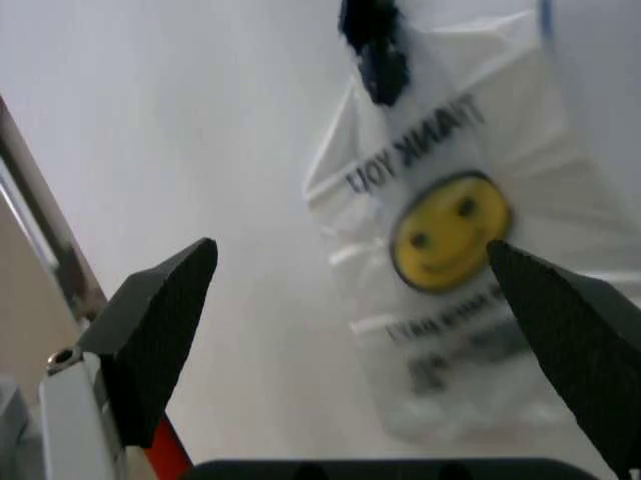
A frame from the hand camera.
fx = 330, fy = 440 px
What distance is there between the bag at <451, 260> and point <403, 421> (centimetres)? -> The straight-line distance between the bag at <451, 260> and point <403, 421> is 18.4 centimeters.
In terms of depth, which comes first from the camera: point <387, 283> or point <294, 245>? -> Between point <387, 283> and point <294, 245>, the lens is nearest to point <387, 283>.
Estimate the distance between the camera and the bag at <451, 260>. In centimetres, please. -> In this image, the depth of the bag at <451, 260> is roughly 34.0 centimeters.
